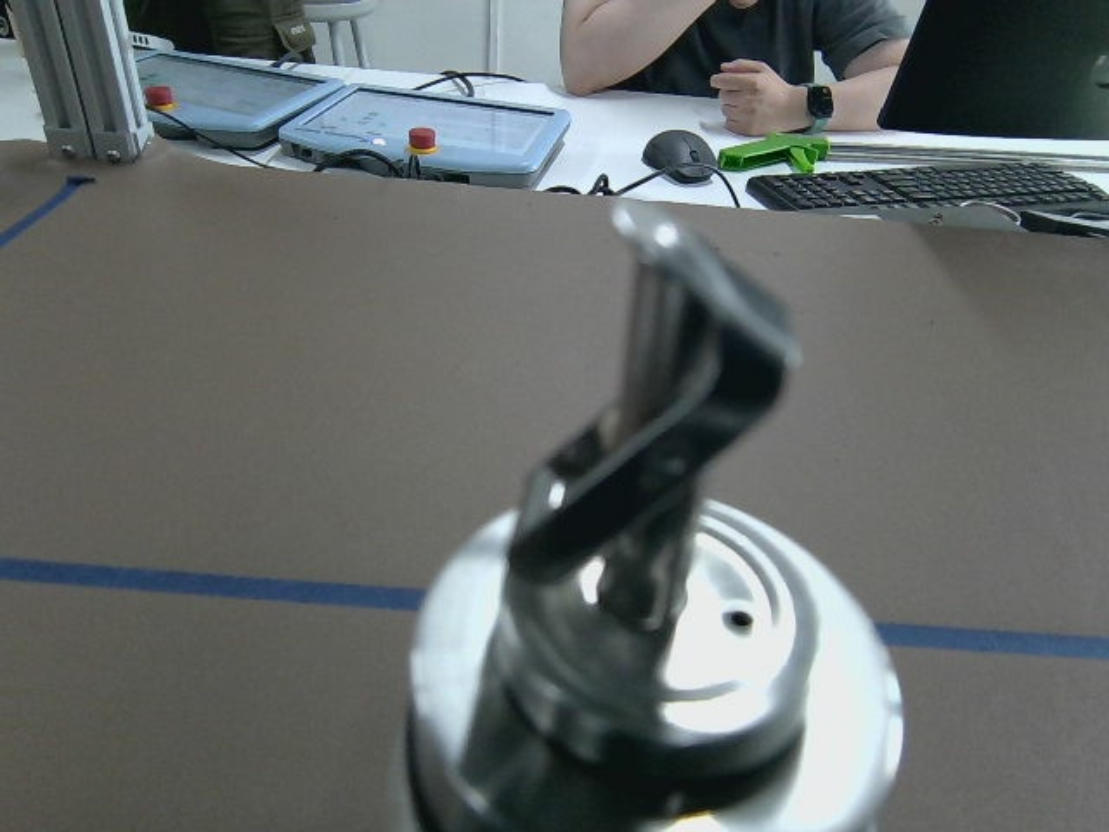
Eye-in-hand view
the mouse span across:
91 mm
Euclidean distance the keyboard at x=938, y=186 to the mouse at x=683, y=151:
298 mm
lens-to-mouse distance:
949 mm
the keyboard distance from lens:
933 mm
